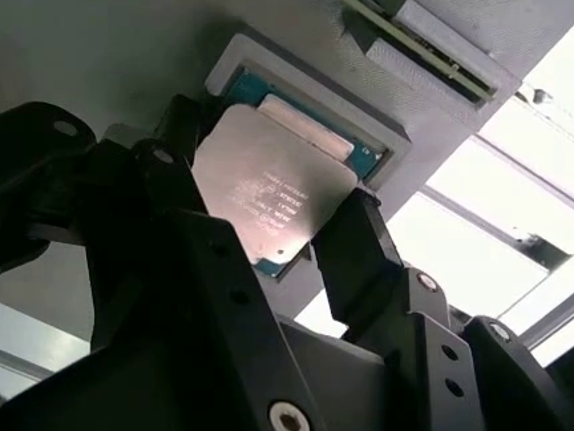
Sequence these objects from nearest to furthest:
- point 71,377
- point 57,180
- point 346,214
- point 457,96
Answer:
point 71,377
point 57,180
point 457,96
point 346,214

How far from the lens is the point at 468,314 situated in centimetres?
20.3

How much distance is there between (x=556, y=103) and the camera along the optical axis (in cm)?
16.4

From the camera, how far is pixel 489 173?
0.17 m

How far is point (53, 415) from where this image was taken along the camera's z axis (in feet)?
0.19

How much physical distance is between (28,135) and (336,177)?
8.3 cm

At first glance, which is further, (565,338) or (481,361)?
(565,338)

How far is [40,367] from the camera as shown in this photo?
0.22 metres

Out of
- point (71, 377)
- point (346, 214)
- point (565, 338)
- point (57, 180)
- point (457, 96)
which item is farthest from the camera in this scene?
point (565, 338)

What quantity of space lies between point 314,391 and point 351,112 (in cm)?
8.3

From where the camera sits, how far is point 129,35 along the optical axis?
5.36 inches

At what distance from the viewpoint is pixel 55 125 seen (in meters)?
0.10

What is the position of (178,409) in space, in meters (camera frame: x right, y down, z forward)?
(-0.014, 0.025, 0.067)

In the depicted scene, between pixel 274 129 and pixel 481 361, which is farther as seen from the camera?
pixel 274 129

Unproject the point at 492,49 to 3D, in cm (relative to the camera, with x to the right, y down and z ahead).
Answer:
(5.5, -4.4, 14.4)

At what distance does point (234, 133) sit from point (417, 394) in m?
0.08

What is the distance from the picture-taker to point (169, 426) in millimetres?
65

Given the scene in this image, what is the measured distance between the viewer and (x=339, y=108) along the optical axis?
0.14 metres

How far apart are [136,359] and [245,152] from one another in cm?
8.0

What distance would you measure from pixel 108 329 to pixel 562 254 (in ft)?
0.55

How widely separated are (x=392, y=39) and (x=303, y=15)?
0.03m

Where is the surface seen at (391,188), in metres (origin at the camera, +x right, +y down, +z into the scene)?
(0.032, -0.009, 0.166)
